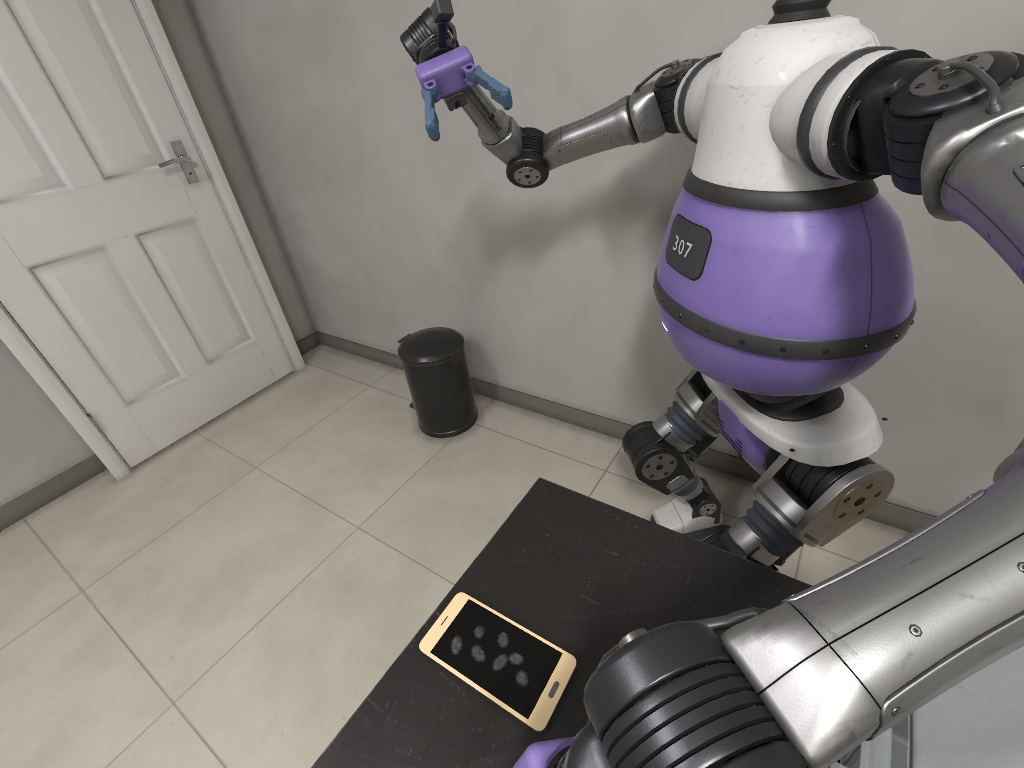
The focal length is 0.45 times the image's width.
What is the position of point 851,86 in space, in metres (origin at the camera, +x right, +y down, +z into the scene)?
(0.350, -0.306, 0.494)

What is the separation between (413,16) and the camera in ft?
4.448

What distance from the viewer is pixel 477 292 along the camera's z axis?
1.794 m

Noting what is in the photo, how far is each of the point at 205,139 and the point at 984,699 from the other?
2442mm

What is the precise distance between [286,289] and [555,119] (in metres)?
1.717

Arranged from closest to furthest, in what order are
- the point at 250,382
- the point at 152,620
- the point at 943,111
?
the point at 943,111 < the point at 152,620 < the point at 250,382

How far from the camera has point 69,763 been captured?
1.097 meters

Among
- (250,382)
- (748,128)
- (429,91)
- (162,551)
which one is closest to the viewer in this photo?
(748,128)

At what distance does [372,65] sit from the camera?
59.79 inches

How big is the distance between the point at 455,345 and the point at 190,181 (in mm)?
1238

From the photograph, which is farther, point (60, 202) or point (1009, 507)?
point (60, 202)

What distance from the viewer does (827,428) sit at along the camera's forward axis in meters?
0.846

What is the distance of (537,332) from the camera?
1733mm

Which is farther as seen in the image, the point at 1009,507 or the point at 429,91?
the point at 429,91

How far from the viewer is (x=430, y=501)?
1.629 meters

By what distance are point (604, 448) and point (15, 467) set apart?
2134 millimetres

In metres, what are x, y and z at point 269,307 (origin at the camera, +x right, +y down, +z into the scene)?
(-1.137, -0.359, 2.248)

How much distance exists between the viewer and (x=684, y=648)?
0.635ft

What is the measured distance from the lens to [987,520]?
0.651 ft

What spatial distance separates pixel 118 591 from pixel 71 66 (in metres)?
1.659

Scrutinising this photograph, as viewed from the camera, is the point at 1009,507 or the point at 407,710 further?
the point at 407,710

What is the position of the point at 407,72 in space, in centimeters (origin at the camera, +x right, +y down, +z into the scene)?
(-31.9, -94.9, 146.2)

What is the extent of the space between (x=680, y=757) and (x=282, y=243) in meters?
2.620
